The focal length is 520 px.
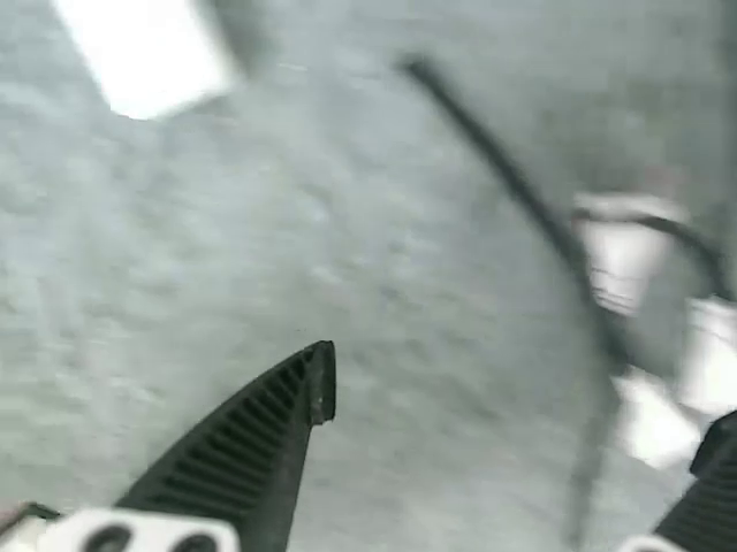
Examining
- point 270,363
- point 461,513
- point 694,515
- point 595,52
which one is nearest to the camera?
point 694,515

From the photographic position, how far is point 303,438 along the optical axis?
0.10 meters

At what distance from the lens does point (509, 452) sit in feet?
0.69

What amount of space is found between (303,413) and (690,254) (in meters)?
0.14

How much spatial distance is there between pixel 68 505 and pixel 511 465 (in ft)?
0.63

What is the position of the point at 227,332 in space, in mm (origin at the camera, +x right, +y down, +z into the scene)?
(-55, 20, 189)

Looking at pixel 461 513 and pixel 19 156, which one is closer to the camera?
pixel 19 156

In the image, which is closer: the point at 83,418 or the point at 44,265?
the point at 44,265

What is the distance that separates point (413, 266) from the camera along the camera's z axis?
17.6 centimetres

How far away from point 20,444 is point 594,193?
0.24 meters

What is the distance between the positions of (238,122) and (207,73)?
0.03m

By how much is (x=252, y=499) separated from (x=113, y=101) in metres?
0.13

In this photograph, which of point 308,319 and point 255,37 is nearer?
point 255,37

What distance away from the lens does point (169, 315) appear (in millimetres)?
186

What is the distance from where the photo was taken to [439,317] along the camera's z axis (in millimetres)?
184

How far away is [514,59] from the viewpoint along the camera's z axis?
0.490ft

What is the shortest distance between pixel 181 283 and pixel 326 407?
94mm

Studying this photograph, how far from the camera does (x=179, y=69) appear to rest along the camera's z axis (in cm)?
13.4

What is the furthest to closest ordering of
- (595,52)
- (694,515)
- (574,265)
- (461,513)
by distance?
(461,513) → (574,265) → (595,52) → (694,515)

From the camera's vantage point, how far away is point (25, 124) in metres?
0.16

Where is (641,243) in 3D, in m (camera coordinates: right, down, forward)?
(0.086, -0.011, 0.171)

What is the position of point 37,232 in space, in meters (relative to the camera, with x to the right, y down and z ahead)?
(-0.115, -0.015, 0.174)

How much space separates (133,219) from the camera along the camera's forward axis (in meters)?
0.17
